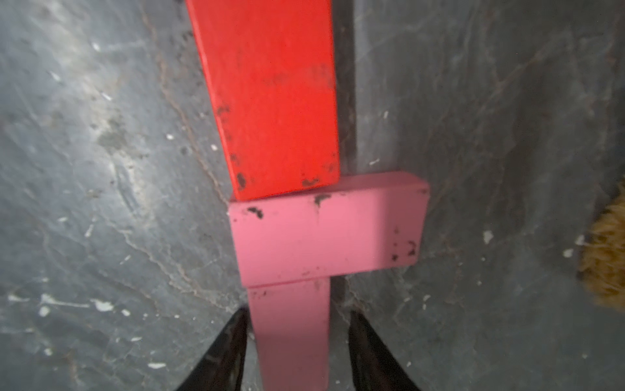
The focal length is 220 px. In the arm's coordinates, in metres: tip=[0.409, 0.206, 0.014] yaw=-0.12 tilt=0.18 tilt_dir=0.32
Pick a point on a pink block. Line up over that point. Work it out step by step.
Pink block: pixel (289, 308)
Going straight down, the gripper lands at: (302, 321)
Gap right in the picture: about -0.006 m
Gap up in the picture: about 0.020 m
Picture right, in the arm's axes = (cos(yaw), sin(yaw)) = (cos(-0.12), sin(-0.12)) = (0.993, -0.120)
Picture up, in the arm's axes = (-sin(yaw), cos(yaw)) = (0.120, 0.993)
Move = gap right * picture right + gap up * picture up = -0.006 * (0.993, -0.120) + 0.020 * (0.120, 0.993) = (-0.004, 0.021) m
Goal = tip + move = (0.409, 0.206) + (-0.004, 0.021) = (0.405, 0.227) m
Distance to move = sqrt((-0.004)^2 + 0.021^2) = 0.021 m
Lined up before the move (within 0.02 m)? 0.021 >= 0.02, so no
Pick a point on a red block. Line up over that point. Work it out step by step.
Red block: pixel (265, 48)
Going straight down, the gripper lands at: (302, 321)
Gap right in the picture: about -0.010 m
Gap up in the picture: about 0.093 m
Picture right, in the arm's axes = (cos(yaw), sin(yaw)) = (cos(-0.12), sin(-0.12)) = (0.993, -0.120)
Picture up, in the arm's axes = (-sin(yaw), cos(yaw)) = (0.120, 0.993)
Move = gap right * picture right + gap up * picture up = -0.010 * (0.993, -0.120) + 0.093 * (0.120, 0.993) = (0.001, 0.094) m
Goal = tip + move = (0.409, 0.206) + (0.001, 0.094) = (0.410, 0.300) m
Distance to move = sqrt(0.001^2 + 0.094^2) = 0.094 m
Lined up before the move (within 0.02 m)? 0.094 >= 0.02, so no
